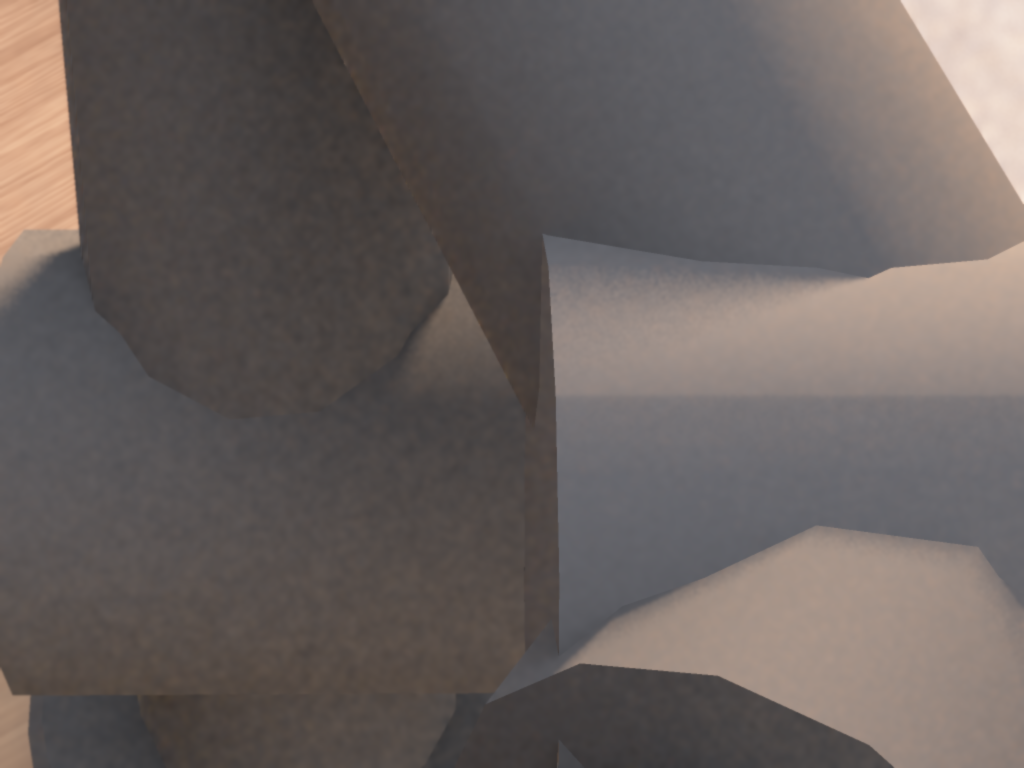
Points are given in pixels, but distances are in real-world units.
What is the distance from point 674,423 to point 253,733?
0.24m

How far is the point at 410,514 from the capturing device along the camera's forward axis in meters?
0.41

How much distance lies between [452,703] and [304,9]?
204 mm

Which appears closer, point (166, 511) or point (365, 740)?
point (166, 511)

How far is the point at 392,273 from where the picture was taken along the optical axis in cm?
40.6

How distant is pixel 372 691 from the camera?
442 mm

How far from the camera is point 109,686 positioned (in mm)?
437

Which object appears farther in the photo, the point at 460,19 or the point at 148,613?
the point at 148,613

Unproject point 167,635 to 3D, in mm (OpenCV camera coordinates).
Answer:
(-71, 52, 420)

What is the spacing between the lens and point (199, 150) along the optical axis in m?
0.38

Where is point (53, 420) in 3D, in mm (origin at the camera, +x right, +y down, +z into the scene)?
(-92, 7, 408)

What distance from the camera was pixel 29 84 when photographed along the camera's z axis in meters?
0.75

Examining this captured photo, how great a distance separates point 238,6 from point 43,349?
0.09 m

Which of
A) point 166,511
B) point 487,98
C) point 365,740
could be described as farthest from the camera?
point 365,740

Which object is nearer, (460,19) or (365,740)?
(460,19)

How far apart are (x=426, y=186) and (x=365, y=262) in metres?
0.10

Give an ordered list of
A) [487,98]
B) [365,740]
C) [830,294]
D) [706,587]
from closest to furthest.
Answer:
1. [706,587]
2. [830,294]
3. [487,98]
4. [365,740]

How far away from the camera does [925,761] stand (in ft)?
0.73

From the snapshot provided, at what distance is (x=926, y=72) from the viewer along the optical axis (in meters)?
0.29

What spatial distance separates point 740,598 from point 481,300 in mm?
83

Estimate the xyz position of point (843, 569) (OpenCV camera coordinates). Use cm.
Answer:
(3.9, 2.2, 24.0)

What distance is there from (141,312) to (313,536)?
0.06m

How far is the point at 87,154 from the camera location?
1.317 ft
